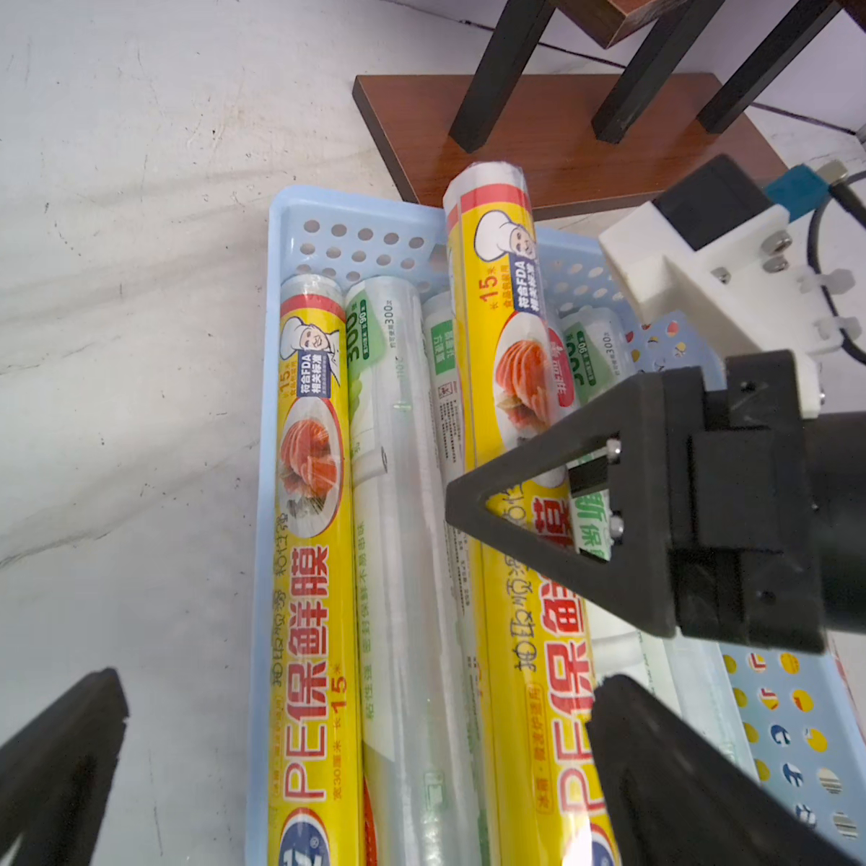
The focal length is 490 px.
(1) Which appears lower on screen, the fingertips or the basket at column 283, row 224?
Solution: The fingertips
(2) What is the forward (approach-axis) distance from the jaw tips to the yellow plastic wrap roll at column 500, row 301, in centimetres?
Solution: 14.6 cm
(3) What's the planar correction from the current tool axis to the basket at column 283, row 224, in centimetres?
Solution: Left: 4.2 cm, then up: 6.2 cm
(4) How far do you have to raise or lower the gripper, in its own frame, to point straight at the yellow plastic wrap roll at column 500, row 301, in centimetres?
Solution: Up: 3.9 cm
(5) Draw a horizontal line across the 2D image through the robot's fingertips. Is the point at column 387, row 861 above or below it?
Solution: Below
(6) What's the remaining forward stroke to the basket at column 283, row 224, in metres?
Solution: 0.202 m
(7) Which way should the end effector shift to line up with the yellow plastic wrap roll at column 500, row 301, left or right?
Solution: Right
